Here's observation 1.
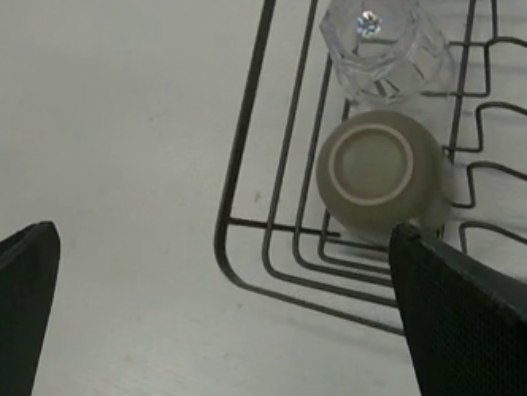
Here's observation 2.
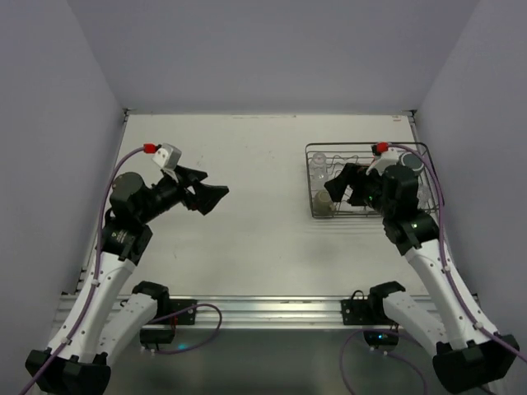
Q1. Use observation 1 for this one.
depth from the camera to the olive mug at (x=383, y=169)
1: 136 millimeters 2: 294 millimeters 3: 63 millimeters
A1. 2: 294 millimeters

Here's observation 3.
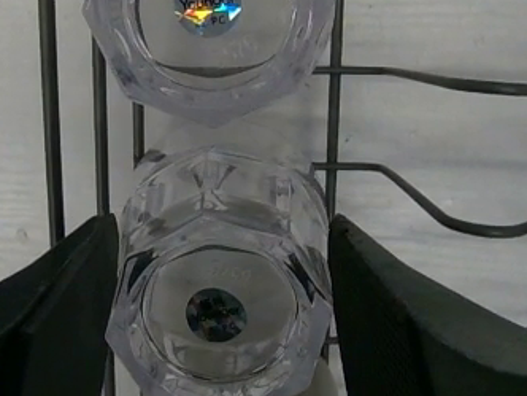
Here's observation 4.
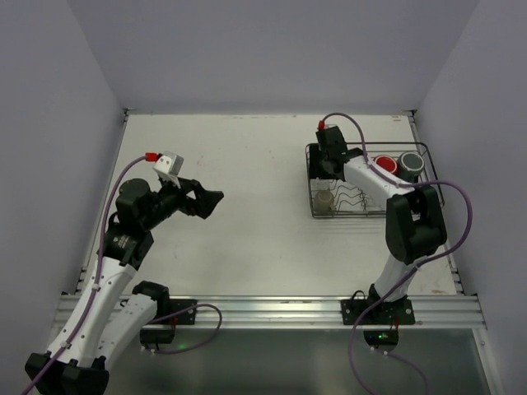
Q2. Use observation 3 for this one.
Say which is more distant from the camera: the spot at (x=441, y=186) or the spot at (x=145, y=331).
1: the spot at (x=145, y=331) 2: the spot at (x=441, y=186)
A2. 2: the spot at (x=441, y=186)

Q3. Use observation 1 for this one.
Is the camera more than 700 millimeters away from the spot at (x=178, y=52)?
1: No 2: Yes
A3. 1: No

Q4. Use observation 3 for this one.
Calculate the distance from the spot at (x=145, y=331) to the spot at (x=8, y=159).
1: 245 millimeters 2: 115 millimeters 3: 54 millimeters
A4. 2: 115 millimeters

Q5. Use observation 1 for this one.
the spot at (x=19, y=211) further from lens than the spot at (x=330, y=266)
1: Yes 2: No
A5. 1: Yes

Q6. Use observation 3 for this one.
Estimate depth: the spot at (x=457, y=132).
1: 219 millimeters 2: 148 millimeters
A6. 1: 219 millimeters

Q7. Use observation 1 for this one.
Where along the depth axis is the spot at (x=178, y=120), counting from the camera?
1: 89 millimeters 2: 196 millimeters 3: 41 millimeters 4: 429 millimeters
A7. 4: 429 millimeters

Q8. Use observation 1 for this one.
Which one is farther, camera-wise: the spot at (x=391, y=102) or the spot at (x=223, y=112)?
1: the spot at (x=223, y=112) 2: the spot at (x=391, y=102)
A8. 1: the spot at (x=223, y=112)

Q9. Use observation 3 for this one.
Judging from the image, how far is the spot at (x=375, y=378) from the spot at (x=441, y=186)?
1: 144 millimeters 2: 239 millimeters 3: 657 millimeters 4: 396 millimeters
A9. 1: 144 millimeters

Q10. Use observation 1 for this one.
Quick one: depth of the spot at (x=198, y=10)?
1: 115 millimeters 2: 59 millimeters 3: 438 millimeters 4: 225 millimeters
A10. 3: 438 millimeters

